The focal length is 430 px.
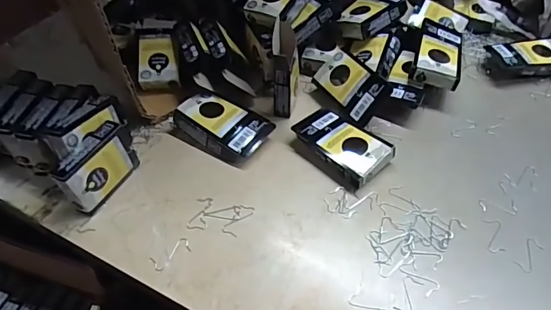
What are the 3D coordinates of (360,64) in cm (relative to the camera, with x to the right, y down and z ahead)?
(9.4, -10.0, 47.1)

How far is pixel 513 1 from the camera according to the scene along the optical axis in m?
0.60

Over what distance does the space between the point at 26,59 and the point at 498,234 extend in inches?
22.98

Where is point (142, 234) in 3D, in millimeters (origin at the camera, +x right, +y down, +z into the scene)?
(-121, 73, 403)

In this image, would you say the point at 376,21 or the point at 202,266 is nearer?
the point at 202,266

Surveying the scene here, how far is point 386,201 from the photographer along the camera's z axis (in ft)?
1.35

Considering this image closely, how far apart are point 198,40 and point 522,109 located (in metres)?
0.38

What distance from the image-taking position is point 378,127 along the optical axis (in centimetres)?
47.4

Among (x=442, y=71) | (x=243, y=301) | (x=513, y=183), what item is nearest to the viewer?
(x=243, y=301)

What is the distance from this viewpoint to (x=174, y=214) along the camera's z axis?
16.28 inches

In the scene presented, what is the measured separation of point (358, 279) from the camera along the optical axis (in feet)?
1.19

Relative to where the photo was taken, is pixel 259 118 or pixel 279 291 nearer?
pixel 279 291

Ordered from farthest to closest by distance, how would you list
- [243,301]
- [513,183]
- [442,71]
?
[442,71] → [513,183] → [243,301]

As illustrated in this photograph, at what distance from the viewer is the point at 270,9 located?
481mm

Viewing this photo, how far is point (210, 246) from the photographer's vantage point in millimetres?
392

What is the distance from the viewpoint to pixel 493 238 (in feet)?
1.24

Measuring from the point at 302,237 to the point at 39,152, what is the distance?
0.866ft

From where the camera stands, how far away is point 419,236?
38.4cm

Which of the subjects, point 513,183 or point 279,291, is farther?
point 513,183

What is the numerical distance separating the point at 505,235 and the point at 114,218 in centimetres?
36.6

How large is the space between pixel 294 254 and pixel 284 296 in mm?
39

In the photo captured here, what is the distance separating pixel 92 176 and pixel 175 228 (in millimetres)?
87

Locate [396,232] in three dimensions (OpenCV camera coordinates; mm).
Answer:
(112, 72, 388)
